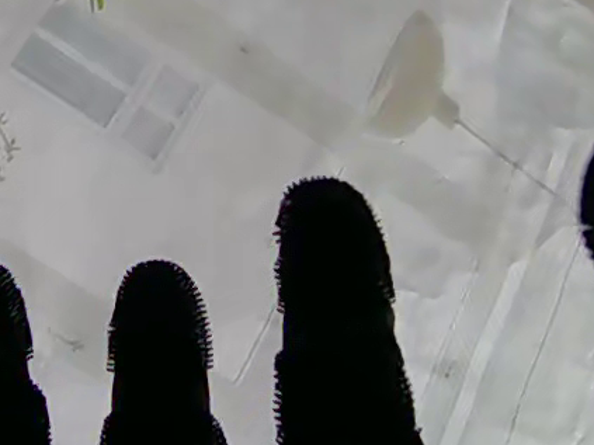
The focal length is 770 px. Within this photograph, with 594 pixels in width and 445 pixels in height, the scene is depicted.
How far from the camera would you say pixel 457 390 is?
29.54 inches

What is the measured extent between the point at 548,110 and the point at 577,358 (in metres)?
0.24

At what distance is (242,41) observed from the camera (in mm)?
679

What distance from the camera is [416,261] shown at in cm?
73.9

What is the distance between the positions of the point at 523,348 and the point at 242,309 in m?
0.29

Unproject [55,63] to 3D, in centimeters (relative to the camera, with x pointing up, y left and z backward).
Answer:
(13.0, 19.9, -60.1)

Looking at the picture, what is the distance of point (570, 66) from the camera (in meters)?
0.85

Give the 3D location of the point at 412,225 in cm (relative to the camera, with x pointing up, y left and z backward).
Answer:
(0.0, -10.0, -74.0)

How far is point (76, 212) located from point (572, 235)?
1.635 ft

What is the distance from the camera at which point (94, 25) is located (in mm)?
620

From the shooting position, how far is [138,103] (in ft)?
2.07

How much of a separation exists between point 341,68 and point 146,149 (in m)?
0.20

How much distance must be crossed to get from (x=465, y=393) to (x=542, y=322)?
0.369 ft

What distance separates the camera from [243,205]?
66.5 cm

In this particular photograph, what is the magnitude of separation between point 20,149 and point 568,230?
543mm

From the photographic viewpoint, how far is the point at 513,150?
0.80 m

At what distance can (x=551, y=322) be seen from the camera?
0.81 m

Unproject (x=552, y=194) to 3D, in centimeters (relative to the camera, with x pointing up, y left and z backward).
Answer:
(3.2, -24.6, -82.2)
